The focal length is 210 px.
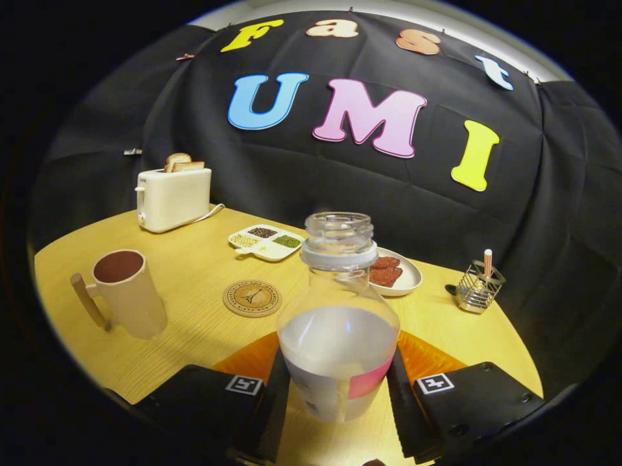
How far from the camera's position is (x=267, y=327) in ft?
0.765

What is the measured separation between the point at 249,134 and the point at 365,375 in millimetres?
803

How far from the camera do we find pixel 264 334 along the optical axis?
8.73 inches

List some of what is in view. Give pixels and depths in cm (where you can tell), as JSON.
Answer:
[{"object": "divided snack tray", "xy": [266, 242], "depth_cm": 44.8}, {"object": "wire holder", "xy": [479, 286]}, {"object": "wooden table", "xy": [194, 259], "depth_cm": 37.1}, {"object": "round cork coaster", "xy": [252, 298], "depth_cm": 28.1}, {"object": "white toaster", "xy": [173, 198], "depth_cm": 44.1}, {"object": "clear uncapped bottle", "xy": [338, 310]}]

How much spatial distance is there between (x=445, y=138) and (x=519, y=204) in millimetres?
425

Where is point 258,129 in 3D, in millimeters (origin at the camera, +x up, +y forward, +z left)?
(416, 654, 199)

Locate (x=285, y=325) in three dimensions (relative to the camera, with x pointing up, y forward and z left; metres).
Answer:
(-0.052, 0.095, 0.014)

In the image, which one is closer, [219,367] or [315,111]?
[219,367]

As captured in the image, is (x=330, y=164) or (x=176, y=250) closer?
(x=176, y=250)

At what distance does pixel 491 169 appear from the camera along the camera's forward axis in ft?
1.675

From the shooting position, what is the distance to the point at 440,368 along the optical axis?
0.068 metres

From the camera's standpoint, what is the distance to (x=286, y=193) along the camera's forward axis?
700mm

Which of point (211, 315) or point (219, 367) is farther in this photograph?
point (211, 315)

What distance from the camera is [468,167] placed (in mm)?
535

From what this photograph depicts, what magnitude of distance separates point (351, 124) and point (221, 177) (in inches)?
20.05

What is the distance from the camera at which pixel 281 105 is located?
61.1 centimetres

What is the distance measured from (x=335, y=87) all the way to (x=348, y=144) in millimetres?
254

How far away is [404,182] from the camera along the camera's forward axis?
605 millimetres
